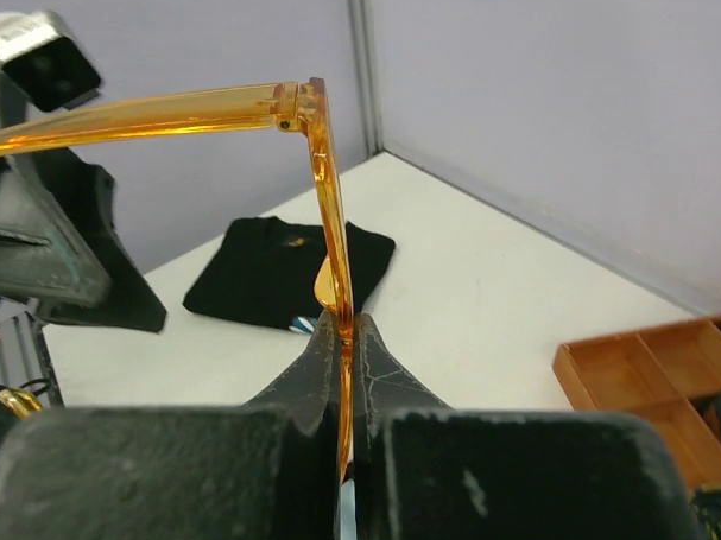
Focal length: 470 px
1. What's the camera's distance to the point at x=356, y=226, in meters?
0.803m
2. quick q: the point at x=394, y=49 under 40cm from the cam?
no
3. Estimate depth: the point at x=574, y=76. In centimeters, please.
58.9cm
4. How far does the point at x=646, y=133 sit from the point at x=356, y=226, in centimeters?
43.8cm
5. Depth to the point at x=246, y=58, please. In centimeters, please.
76.5cm
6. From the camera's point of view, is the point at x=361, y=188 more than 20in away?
yes
